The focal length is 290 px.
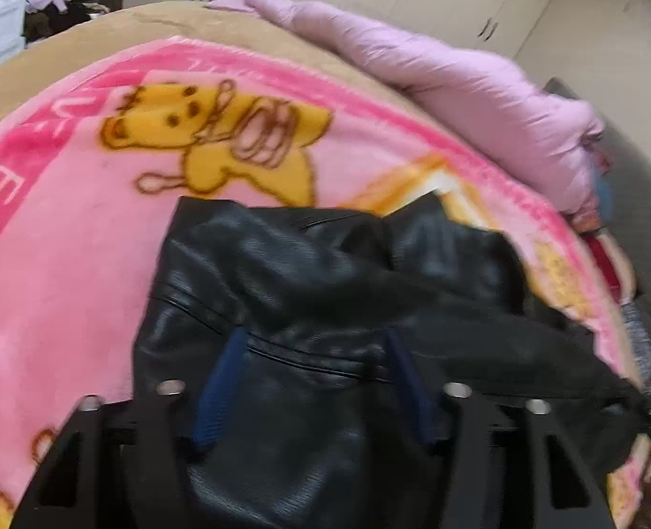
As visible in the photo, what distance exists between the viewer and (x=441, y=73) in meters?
0.584

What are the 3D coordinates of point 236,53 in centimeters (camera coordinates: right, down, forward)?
(-14.8, -35.9, 38.5)

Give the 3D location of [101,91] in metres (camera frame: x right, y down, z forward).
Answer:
(-0.227, -0.177, 0.192)

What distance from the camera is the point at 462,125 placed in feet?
2.129

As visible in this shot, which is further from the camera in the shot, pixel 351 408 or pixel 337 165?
pixel 337 165

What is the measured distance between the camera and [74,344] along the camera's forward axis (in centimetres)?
9.4

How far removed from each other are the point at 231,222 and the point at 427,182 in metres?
0.276

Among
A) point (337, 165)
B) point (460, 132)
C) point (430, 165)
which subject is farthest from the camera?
point (460, 132)

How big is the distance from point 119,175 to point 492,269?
1.085ft

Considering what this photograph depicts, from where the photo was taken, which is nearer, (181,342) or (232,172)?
(181,342)

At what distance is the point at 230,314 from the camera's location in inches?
4.95

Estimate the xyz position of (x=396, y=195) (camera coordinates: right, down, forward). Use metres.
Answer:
(0.073, -0.070, 0.288)

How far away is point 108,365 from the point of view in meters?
0.099

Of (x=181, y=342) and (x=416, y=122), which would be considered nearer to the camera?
(x=181, y=342)

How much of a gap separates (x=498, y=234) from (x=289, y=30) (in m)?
1.044

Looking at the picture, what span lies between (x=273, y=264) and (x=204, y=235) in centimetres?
3.9

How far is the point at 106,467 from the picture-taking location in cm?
4.4

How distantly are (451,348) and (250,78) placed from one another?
0.386m

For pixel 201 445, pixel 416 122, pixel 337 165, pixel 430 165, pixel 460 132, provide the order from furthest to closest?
pixel 460 132
pixel 416 122
pixel 430 165
pixel 337 165
pixel 201 445

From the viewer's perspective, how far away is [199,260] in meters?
0.131

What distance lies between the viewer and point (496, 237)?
29.0 cm

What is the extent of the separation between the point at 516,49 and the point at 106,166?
314.8 centimetres

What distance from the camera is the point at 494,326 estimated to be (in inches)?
6.26
